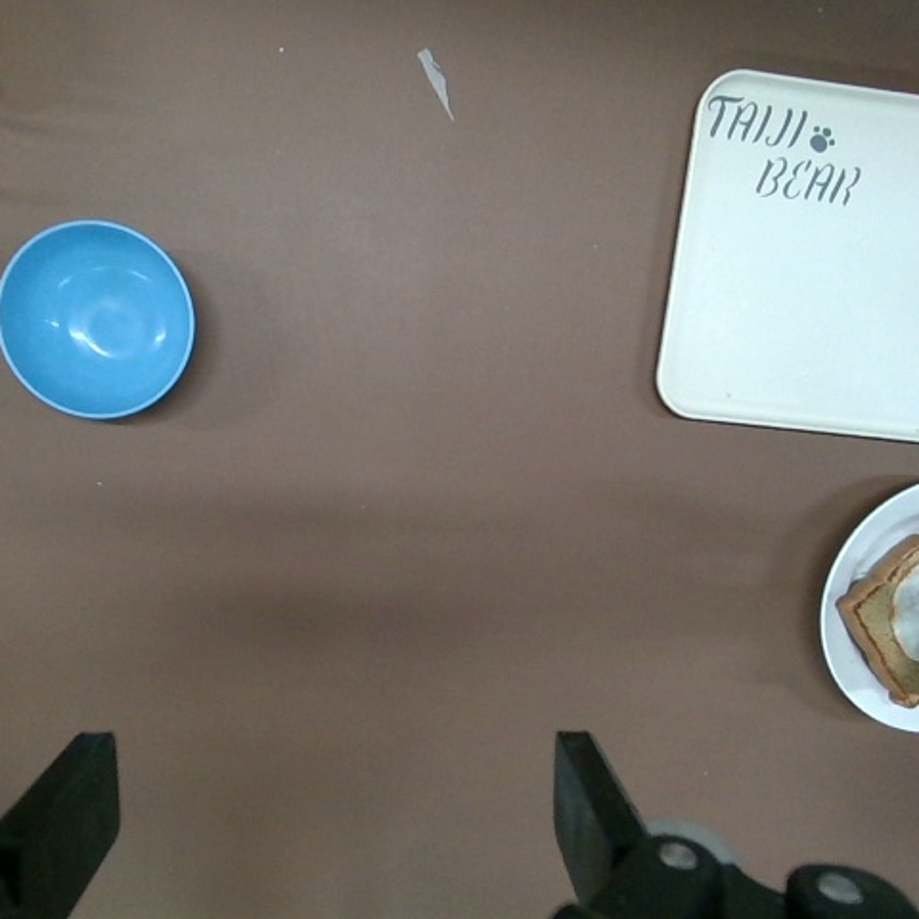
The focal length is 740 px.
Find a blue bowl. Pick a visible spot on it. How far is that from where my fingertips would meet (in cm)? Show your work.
Where the fingertips would meet: pixel (339, 748), depth ≈ 16.4 cm
Blue bowl: pixel (96, 320), depth ≈ 54.9 cm
Forward = object depth - fingertip depth = 54.9 - 16.4 = 38.5 cm
Right of the fingertips ≈ -20.4 cm
Down from the fingertips ≈ -17.2 cm
Straight-line distance = √(forward² + right² + down²) = √(38.5² + (-20.4)² + (-17.2)²) = 46.8 cm
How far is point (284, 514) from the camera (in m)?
0.592
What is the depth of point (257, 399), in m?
0.578
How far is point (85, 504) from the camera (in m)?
0.580
